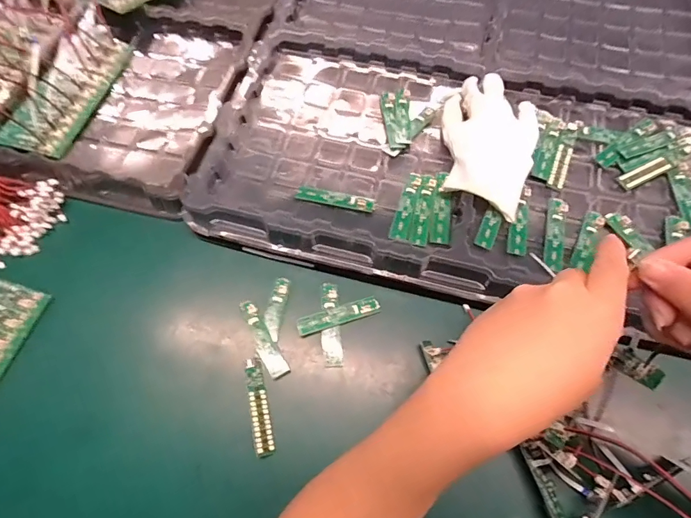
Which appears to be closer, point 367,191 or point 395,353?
point 367,191

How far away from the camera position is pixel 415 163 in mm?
460

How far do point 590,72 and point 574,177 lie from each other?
0.176 metres

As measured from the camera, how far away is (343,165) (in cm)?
45.9

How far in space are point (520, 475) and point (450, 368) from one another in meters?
0.218

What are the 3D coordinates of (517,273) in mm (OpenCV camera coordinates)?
(158, 13, 377)

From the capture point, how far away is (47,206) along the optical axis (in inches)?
18.01

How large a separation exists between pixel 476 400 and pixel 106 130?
0.538m

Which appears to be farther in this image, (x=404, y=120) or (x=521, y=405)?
(x=404, y=120)

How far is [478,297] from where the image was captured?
0.400 metres

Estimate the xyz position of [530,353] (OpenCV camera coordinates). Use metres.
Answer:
(0.089, 0.046, 0.198)

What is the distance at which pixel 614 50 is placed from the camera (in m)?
0.523

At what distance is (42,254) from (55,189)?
0.247 feet

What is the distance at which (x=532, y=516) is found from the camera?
346mm

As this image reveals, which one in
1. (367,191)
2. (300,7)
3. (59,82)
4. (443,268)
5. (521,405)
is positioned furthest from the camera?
(300,7)

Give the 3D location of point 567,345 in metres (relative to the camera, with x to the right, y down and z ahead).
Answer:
(0.106, 0.041, 0.197)

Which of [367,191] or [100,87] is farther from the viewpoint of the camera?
[100,87]

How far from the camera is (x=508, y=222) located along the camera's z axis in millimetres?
414

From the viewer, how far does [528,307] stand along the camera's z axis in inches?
8.21

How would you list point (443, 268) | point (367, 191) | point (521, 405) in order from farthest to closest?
point (367, 191), point (443, 268), point (521, 405)

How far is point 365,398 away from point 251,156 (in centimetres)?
32.7

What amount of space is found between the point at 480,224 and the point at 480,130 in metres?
0.109

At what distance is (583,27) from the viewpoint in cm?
53.6
